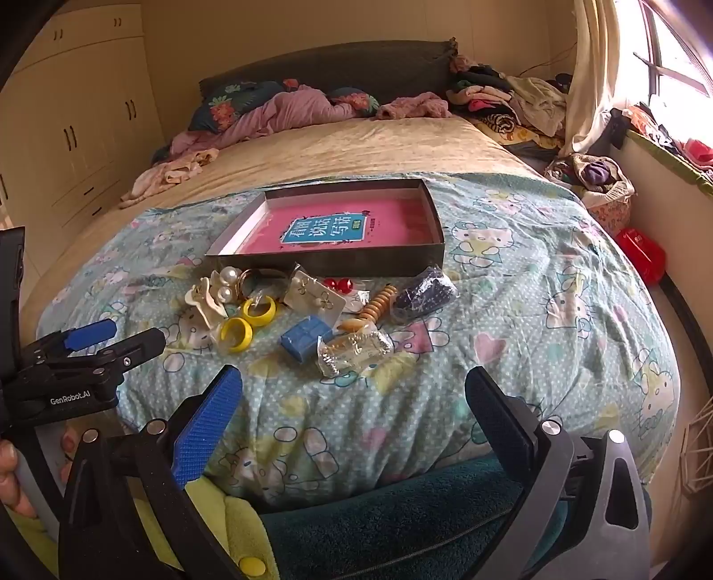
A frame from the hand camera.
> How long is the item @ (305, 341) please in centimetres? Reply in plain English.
The longest measurement of the item @ (305, 341) is around 4.5 cm.
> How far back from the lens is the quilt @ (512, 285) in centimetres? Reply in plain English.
By my estimate, the quilt @ (512, 285) is 27.5 cm from the camera.
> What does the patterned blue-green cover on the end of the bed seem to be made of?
Fabric
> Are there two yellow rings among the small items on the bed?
Yes, there are two yellow rings among the small items.
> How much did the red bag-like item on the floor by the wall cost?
Can't tell from the photo
